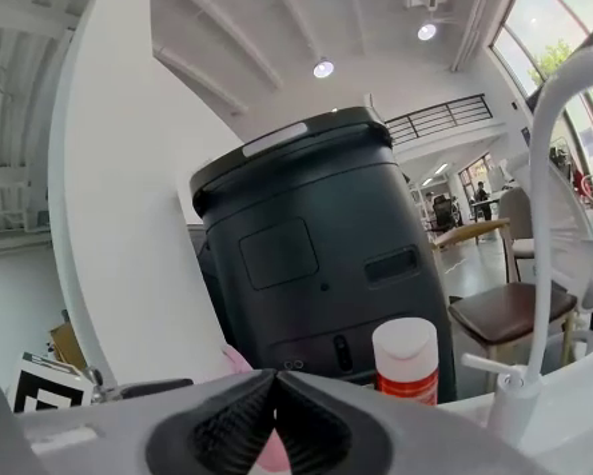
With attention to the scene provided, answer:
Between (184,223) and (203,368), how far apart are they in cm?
31.8

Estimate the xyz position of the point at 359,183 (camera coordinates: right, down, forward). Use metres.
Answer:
(0.133, -0.115, 0.425)

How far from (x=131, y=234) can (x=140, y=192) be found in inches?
3.72

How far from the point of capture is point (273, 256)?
43.0cm

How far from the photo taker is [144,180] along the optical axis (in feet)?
1.13

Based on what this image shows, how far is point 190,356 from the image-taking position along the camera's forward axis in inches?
11.88

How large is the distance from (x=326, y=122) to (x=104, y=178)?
413 millimetres

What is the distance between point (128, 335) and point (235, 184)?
1.225ft

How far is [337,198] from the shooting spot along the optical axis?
42.4 cm

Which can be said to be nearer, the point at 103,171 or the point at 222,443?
the point at 222,443

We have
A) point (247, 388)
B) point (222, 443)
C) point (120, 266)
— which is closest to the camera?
point (222, 443)

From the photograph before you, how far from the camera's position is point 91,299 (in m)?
0.19

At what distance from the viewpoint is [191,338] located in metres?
0.32

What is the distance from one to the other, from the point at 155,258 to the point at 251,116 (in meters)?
5.93

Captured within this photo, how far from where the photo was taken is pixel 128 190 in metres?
0.30

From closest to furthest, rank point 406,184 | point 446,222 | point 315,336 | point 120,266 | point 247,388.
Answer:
point 247,388 < point 120,266 < point 315,336 < point 406,184 < point 446,222

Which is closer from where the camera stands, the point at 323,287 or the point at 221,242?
the point at 323,287

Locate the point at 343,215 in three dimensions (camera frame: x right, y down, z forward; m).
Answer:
(0.097, -0.046, 0.419)

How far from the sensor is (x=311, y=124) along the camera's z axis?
0.37 metres

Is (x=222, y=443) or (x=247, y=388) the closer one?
(x=222, y=443)

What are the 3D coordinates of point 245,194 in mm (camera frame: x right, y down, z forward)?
(-114, -100, 449)

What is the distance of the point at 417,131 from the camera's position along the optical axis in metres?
4.52

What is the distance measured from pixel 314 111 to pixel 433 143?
9.975 feet
